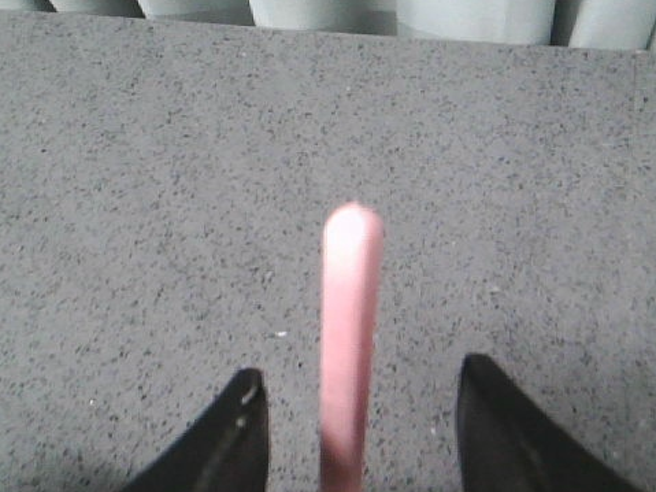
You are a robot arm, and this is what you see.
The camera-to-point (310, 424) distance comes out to 296 millimeters.
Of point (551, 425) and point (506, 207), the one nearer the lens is point (551, 425).
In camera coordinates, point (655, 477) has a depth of 263 millimeters.
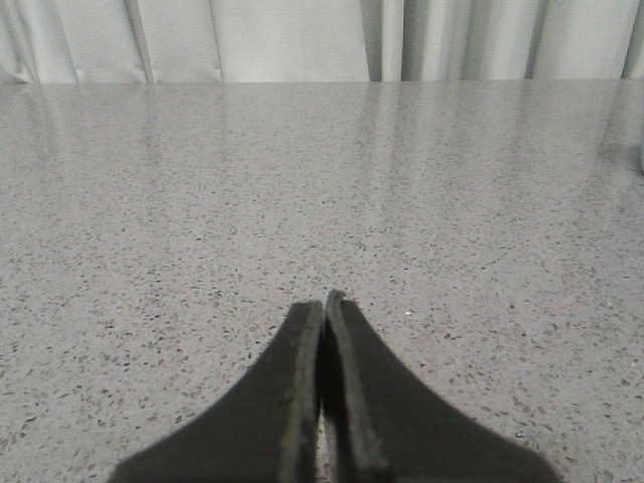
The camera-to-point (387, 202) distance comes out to 335 millimeters.
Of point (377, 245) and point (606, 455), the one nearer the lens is point (606, 455).
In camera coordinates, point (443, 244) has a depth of 287 millimeters.
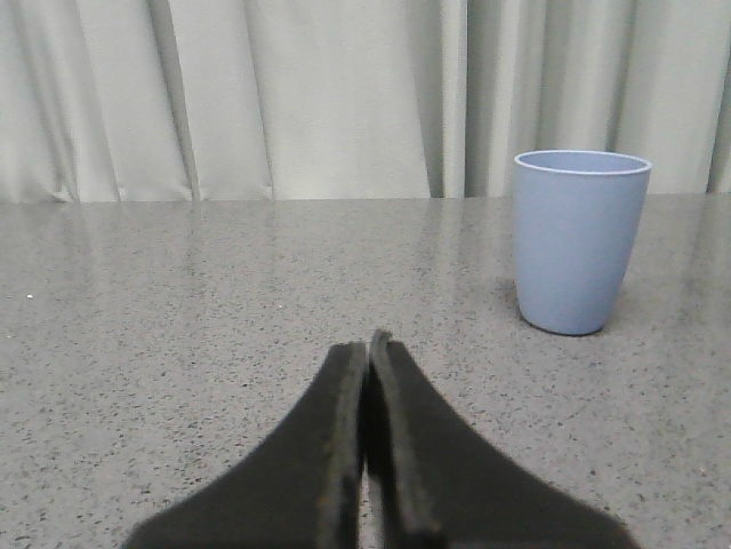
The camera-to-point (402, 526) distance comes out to 66 millimeters.
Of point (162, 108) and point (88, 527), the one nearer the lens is point (88, 527).
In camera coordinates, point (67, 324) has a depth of 371 millimeters.
